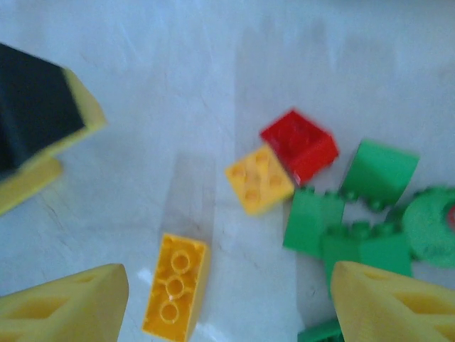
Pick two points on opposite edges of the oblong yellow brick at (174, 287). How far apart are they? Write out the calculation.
True size ~ 3.5 cm
Endpoints: (152, 283), (203, 294)
Apparent size = sqrt((203 - 152)**2 + (294 - 283)**2) = 52 px
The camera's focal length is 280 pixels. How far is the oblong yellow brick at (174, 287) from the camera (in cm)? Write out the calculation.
Distance = focal length * true size / apparent size = 280 * 3.5 / 52 = 18.8 cm
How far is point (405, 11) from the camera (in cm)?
20.4
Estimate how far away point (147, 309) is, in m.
0.181
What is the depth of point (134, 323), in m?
0.204
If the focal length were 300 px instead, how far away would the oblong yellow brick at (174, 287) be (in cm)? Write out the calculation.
Distance = focal length * true size / apparent size = 300 * 3.5 / 52 = 20.2 cm
